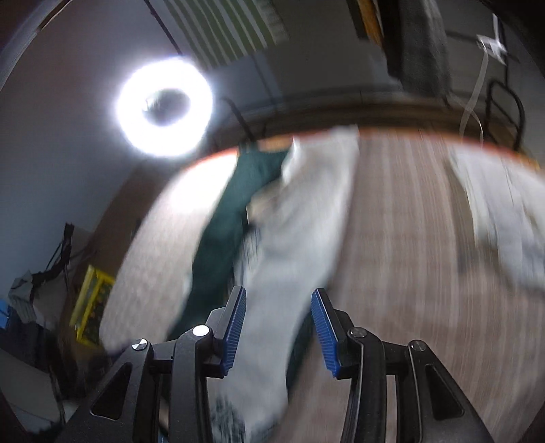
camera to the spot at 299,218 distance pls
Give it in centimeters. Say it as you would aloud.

thirty-two centimetres

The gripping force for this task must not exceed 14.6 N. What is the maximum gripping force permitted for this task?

The maximum permitted gripping force is 14.6 N.

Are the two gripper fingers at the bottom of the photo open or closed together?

The two gripper fingers are open, with a gap between them.

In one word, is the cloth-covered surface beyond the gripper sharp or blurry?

Blurry

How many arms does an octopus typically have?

An octopus typically has eight arms.

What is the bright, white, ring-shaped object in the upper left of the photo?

A ring light

